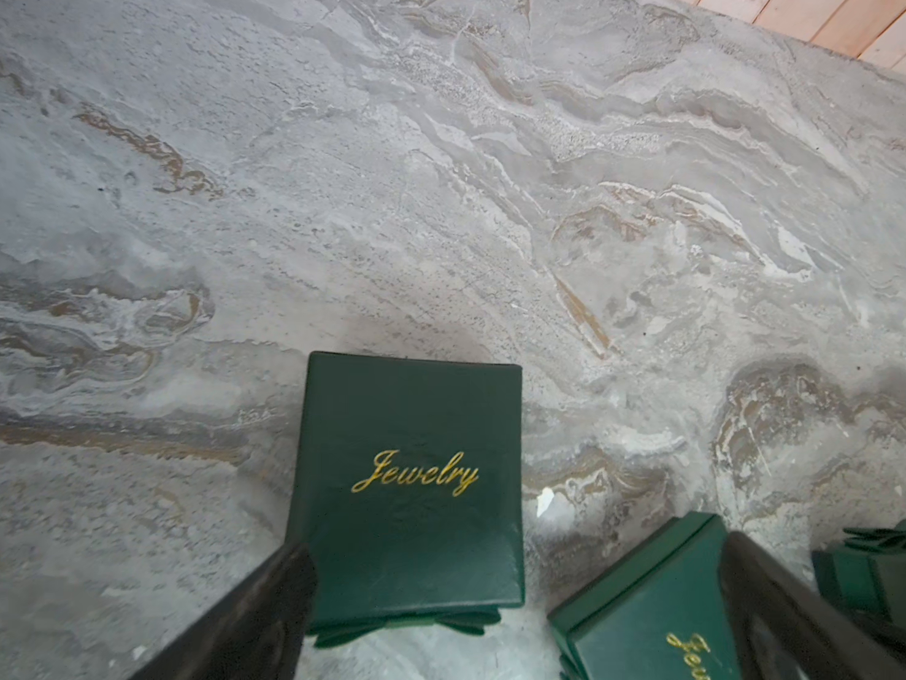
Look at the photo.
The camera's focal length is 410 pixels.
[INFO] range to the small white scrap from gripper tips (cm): 10.7
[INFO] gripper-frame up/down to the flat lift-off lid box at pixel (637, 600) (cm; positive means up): -7.5
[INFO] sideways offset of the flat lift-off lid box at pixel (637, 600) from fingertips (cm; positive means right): 4.8
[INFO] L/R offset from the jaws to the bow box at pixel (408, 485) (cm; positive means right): -3.8
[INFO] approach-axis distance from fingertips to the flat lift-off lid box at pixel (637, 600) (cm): 3.5
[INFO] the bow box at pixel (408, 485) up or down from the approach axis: down
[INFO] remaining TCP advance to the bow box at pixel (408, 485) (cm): 4.6
